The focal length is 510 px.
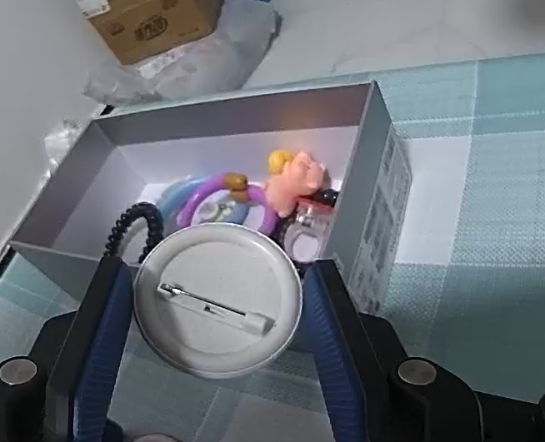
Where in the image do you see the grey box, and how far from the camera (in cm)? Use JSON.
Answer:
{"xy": [373, 220], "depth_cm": 19.7}

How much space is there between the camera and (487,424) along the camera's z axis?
2.95 inches

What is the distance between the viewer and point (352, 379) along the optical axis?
0.082 meters

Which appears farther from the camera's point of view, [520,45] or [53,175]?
[520,45]

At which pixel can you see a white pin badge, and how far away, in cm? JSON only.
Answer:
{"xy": [217, 303], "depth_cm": 12.6}

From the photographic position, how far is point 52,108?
1.094m

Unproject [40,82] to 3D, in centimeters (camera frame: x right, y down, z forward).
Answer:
(-52.9, -30.6, 105.5)

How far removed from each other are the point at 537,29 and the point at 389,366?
96.1 cm

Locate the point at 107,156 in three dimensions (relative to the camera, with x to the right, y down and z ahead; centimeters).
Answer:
(-10.1, -3.8, 30.4)

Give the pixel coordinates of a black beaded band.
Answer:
(136, 224)

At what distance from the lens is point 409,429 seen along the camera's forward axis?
0.074m

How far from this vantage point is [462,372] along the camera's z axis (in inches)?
7.00

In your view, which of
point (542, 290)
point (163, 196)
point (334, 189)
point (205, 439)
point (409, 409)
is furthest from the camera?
point (163, 196)

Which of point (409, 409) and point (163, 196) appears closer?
point (409, 409)

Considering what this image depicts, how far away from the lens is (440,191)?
0.233m

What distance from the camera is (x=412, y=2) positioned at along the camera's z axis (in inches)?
41.12

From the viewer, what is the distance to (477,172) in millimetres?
228

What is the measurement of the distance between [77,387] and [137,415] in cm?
16.7

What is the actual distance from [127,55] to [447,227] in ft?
3.553

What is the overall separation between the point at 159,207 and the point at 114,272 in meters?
0.189
